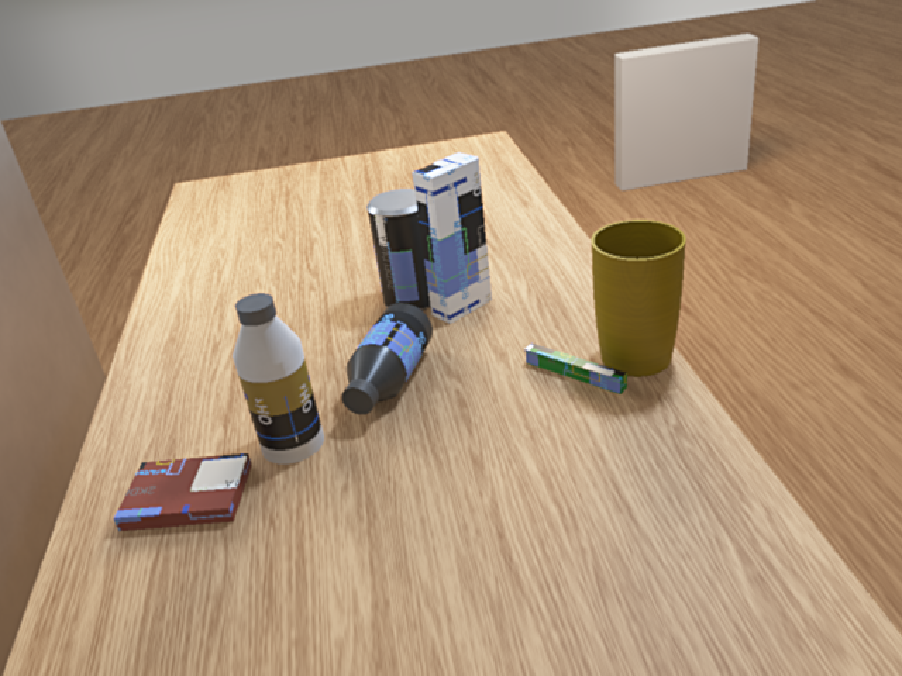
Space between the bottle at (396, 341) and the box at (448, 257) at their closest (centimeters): 5.3 centimetres
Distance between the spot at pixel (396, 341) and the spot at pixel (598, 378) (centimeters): 18.7 centimetres
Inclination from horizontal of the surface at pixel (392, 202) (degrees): 0°
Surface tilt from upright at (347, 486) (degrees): 90°
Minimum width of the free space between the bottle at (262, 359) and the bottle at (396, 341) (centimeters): 2.3 centimetres
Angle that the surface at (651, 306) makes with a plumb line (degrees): 2°
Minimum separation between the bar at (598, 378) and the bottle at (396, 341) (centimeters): 9.5 centimetres
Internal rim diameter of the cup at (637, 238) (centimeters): 7.6 centimetres
